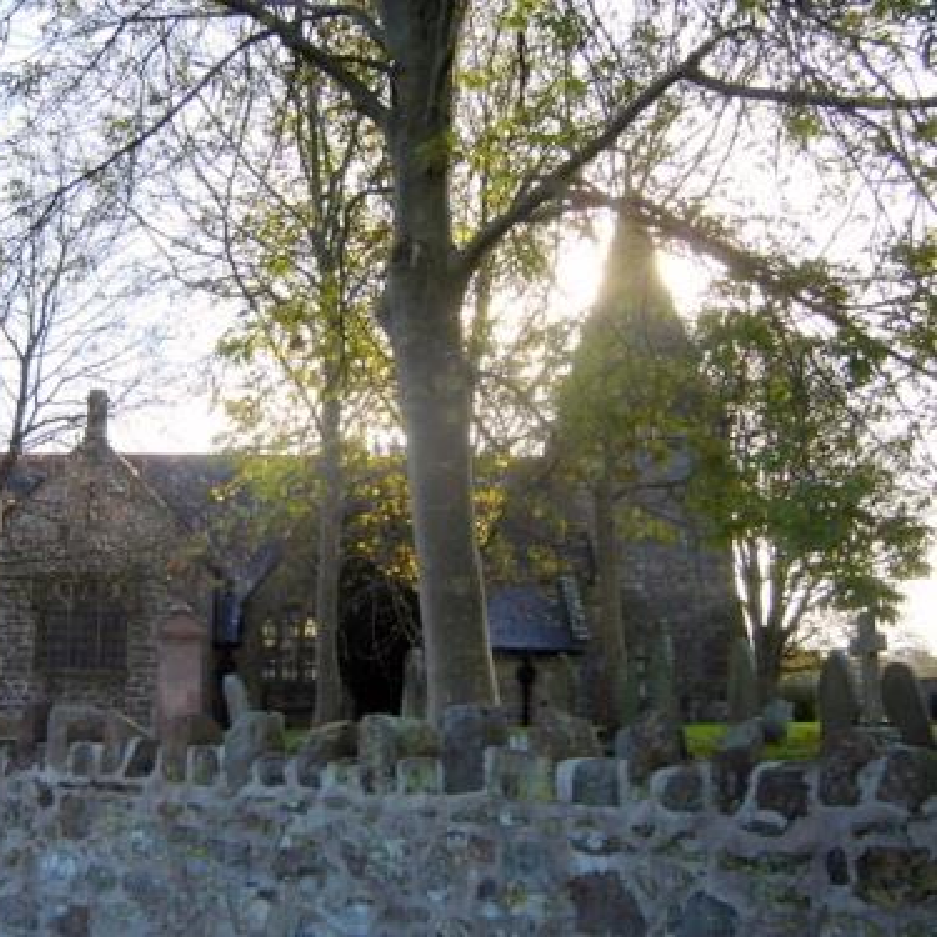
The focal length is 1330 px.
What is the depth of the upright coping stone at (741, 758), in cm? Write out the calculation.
Edges: (758, 717), (717, 805)
Real size ≈ 28.9 cm
Size in pixels = √((758 − 717)² + (805 − 717)²) = 97 px
Distance = focal length × real size / size in pixels = 1330 × 28.9 / 97 = 396.3 cm
